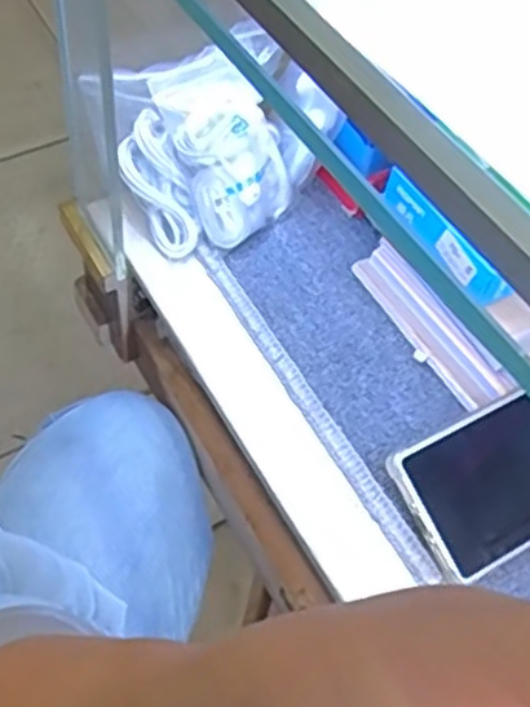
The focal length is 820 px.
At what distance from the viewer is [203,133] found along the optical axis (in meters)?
0.529

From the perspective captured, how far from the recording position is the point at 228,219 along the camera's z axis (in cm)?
55.6

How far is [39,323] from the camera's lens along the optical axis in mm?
1300

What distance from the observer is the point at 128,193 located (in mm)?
565

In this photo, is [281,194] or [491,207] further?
[281,194]

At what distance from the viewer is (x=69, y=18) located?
45.9 centimetres

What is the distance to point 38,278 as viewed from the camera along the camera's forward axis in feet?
4.380

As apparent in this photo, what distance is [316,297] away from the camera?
0.558 metres

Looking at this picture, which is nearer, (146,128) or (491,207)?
(491,207)

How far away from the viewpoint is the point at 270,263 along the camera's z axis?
569 millimetres

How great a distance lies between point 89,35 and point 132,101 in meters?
0.070

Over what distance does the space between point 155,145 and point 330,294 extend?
155mm

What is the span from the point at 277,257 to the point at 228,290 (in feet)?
0.147

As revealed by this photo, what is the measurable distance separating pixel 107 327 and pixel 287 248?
0.560 feet

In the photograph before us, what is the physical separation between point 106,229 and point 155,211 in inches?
1.47

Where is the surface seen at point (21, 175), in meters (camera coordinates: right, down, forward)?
(-0.450, -0.331, 1.457)

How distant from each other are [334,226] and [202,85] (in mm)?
142

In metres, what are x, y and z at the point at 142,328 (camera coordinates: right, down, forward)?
(-0.094, -0.020, 0.620)

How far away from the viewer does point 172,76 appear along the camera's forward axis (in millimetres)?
515

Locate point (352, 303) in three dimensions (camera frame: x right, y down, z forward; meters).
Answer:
(0.057, -0.035, 0.557)
